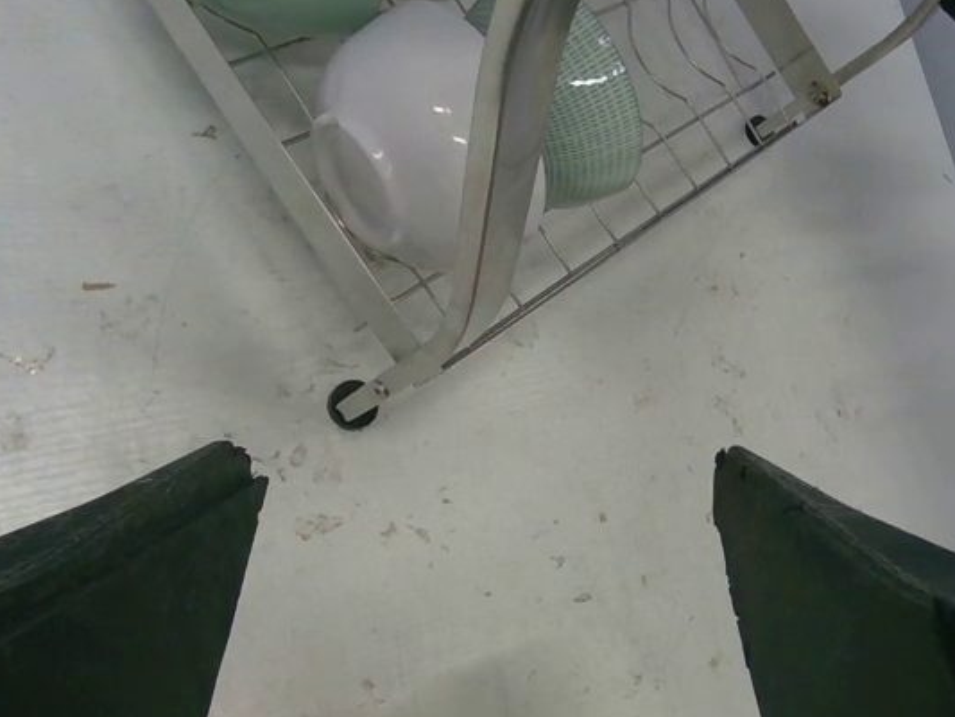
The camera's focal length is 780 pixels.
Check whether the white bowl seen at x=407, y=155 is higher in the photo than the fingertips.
yes
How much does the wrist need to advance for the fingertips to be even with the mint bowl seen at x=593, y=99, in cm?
21.5 cm
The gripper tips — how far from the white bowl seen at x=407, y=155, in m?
0.168 m
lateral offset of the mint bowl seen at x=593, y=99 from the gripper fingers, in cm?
4.0 cm right
